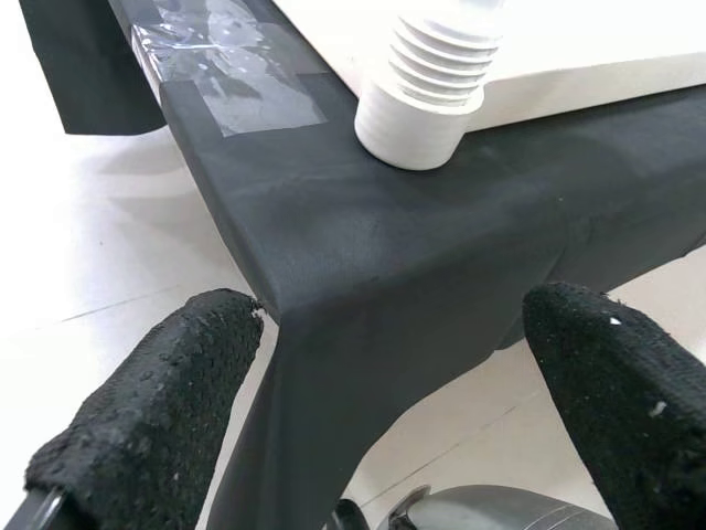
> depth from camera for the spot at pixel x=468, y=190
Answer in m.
0.208 m
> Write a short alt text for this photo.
Two dark, rough gripper fingers reach towards the corner of a black-covered table holding a white ridged object.
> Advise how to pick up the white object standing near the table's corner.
Grip gently around its sides
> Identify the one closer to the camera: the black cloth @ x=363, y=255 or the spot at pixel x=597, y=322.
the spot at pixel x=597, y=322
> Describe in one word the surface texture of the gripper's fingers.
Rough
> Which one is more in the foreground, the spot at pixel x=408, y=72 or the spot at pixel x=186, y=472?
the spot at pixel x=186, y=472
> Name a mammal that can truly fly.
A bat
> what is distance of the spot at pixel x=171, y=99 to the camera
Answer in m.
0.204 m
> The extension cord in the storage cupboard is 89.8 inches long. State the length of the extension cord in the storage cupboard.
The extension cord is 89.8 inches long.
